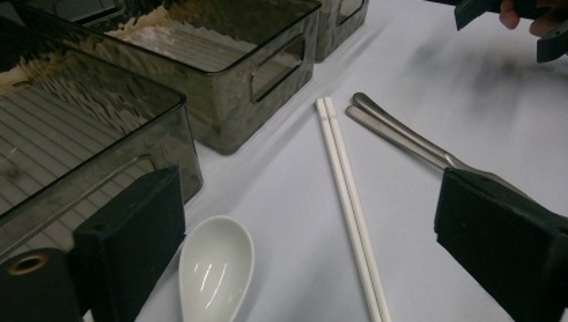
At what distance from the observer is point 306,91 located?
0.309 meters

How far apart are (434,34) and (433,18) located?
58mm

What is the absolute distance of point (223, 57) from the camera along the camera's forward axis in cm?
35.1

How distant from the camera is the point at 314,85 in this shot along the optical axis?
0.316 m

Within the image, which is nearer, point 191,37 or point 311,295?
point 311,295

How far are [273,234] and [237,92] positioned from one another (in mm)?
103

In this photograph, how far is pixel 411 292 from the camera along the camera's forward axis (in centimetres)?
17.1

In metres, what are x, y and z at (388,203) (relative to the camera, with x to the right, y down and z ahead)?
(0.077, 0.031, 0.214)

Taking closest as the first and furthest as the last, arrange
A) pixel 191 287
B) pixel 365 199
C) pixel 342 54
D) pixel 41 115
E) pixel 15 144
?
pixel 191 287
pixel 365 199
pixel 15 144
pixel 41 115
pixel 342 54

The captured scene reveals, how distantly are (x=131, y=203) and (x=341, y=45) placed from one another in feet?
1.196

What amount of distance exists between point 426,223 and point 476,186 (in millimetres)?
140

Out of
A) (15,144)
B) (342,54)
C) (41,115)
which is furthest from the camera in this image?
(342,54)

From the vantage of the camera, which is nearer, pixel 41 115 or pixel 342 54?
pixel 41 115

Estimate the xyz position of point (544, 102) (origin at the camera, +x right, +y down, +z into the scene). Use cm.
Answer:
(27.0, -6.1, 30.2)

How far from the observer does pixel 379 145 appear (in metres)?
0.255

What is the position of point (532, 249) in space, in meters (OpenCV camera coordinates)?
(0.053, 0.019, 0.062)

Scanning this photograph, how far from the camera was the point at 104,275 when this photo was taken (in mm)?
60

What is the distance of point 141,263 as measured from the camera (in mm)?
71

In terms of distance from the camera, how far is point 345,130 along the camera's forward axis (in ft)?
0.882

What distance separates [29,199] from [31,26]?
248mm

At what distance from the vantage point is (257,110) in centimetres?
24.8

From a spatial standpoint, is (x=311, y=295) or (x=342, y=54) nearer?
(x=311, y=295)

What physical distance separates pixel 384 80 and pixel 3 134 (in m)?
0.369
